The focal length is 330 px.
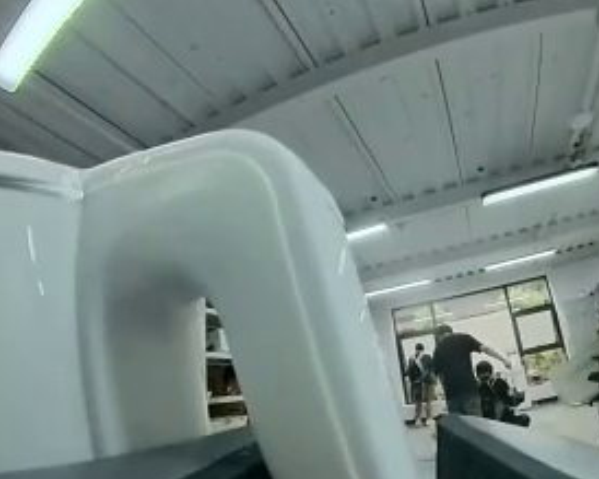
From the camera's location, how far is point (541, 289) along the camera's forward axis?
4521 mm

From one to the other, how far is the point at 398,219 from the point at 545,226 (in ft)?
8.57

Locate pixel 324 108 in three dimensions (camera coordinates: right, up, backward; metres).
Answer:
(0.160, 0.957, -2.347)

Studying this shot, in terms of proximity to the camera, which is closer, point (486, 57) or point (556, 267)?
point (486, 57)

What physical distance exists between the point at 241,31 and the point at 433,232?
137.10 inches

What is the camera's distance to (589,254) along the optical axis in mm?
4205

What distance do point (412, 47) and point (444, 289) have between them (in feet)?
14.93

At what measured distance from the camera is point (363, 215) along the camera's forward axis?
371.1 cm

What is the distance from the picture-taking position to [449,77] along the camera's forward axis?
201.2 cm

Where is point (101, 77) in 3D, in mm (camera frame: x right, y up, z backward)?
(-1330, 1049, -2008)

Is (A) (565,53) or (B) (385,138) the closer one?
(A) (565,53)

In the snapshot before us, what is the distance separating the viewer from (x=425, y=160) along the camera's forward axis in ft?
9.42

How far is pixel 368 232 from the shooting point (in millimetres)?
3337

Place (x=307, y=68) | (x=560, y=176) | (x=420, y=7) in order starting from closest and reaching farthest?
(x=420, y=7), (x=307, y=68), (x=560, y=176)

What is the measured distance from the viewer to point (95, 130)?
2.42m

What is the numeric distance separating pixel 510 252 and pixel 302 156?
3.50 metres

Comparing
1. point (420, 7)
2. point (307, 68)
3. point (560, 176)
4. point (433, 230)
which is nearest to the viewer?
point (420, 7)

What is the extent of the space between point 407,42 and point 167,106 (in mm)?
1653

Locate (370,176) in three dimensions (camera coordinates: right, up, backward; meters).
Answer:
(0.666, 0.616, -3.105)

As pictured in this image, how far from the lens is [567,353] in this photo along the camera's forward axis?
4036 mm

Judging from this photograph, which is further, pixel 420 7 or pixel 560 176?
pixel 560 176

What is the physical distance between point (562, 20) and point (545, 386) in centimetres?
532.3

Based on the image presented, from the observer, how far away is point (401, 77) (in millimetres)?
2057
